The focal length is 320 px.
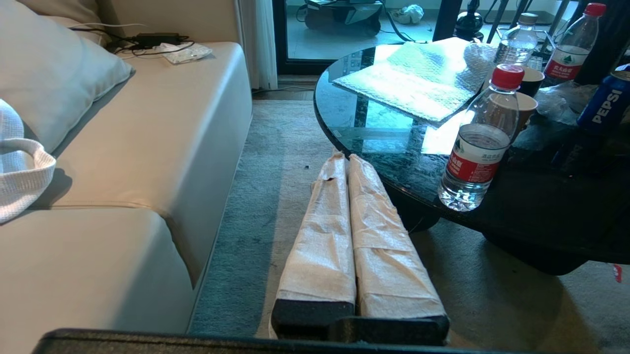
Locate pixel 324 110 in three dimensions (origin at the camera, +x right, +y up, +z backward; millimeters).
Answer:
(25, 169, -728)

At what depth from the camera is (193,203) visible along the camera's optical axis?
2.030ft

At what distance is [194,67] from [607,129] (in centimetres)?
100.0

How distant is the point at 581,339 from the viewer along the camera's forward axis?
780 millimetres

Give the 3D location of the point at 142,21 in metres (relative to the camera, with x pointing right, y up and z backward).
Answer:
(-0.554, 0.533, -1.031)

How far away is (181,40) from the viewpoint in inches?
41.39

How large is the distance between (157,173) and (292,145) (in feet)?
2.791

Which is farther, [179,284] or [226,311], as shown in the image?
[226,311]

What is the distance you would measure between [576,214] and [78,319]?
0.695m

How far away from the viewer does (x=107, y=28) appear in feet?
3.307

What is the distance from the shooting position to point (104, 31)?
0.981 m

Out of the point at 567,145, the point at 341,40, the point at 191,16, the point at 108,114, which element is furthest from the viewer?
the point at 341,40

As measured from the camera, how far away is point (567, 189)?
1.776 ft

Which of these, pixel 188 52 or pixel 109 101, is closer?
pixel 109 101

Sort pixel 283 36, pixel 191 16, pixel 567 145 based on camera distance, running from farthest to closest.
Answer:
pixel 283 36, pixel 191 16, pixel 567 145

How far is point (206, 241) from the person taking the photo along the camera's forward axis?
703 mm

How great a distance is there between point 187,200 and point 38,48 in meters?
0.428

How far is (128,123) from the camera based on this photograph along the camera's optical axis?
0.674 m

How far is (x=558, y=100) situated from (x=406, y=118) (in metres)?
0.322

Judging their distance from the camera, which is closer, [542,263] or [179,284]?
[179,284]

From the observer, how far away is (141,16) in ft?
3.356

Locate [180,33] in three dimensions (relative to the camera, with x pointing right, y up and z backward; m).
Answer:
(-0.443, 0.506, -1.059)

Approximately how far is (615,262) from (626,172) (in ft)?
0.820
